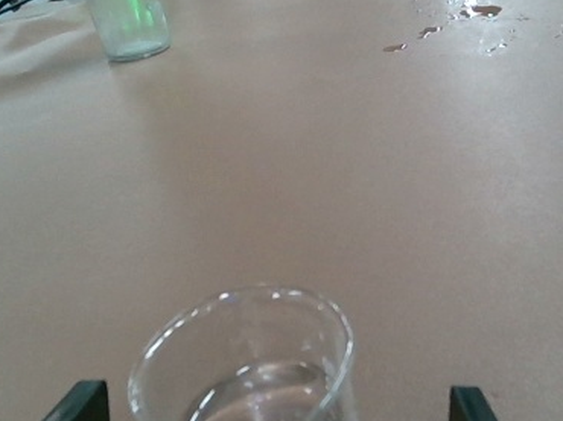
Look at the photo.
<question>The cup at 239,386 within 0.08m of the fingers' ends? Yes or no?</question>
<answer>Yes</answer>
